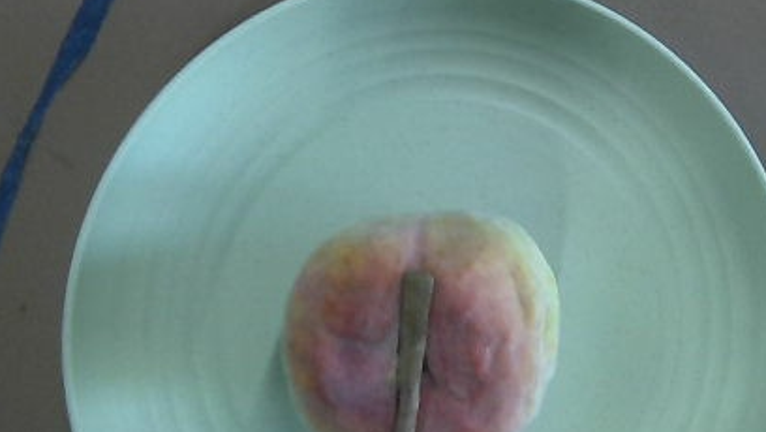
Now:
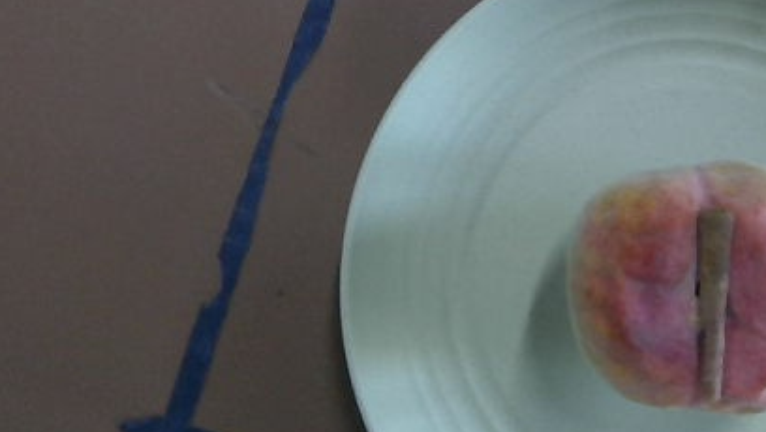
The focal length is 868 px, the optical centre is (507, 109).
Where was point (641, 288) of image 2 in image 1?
[341, 344]
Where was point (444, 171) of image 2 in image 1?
[196, 195]
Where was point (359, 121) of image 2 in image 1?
[121, 135]
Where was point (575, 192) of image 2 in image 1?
[334, 224]
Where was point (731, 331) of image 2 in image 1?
[427, 391]
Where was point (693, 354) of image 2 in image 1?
[390, 411]
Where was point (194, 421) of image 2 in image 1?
out of view
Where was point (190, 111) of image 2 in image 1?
out of view
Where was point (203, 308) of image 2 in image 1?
out of view
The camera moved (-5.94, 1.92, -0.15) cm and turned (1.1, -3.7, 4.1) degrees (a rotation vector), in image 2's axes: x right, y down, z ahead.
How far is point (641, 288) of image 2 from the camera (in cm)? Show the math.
Match in image 1: (341, 344)
Lens distortion: small
Without the rotation = (341, 344) rotated by (-1.1, 3.7, -4.1) degrees = (415, 369)
Parallax in x = 415 - 641 = -226 px
Pixels from centre = 415 - 507 = -92 px
Depth = (focal length * move right - pixels from centre * move ahead) / parallax = (868 * (-5.94) - (-92) * (-0.15)) / (-226) = (-5155.92 - 13.8) / (-226) = -5169.72 / (-226) = 22.9 cm
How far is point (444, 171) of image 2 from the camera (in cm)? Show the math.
Match in image 1: (196, 195)
Lens distortion: small
Without the rotation = (196, 195) rotated by (-1.1, 3.7, -4.1) degrees = (265, 230)
Parallax in x = 265 - 444 = -179 px
Pixels from centre = 265 - 507 = -242 px
Depth = (focal length * move right - pixels from centre * move ahead) / parallax = (868 * (-5.94) - (-242) * (-0.15)) / (-179) = (-5155.92 - 36.3) / (-179) = -5192.22 / (-179) = 29.0 cm
